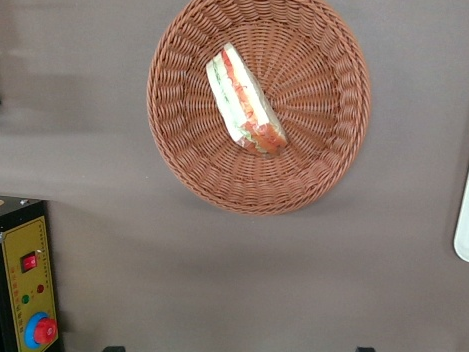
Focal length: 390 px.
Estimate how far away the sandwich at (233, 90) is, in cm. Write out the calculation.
Physical span ≈ 14.3 cm
Endpoints: (214, 56), (268, 153)
Span in pixels = √((268 − 214)² + (153 − 56)²) = 111 px
Depth = focal length × physical span ÷ span in pixels = 390 × 14.3 ÷ 111 = 50.2 cm
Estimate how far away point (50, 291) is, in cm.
65.9
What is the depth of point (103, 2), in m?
0.533
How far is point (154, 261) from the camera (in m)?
0.647
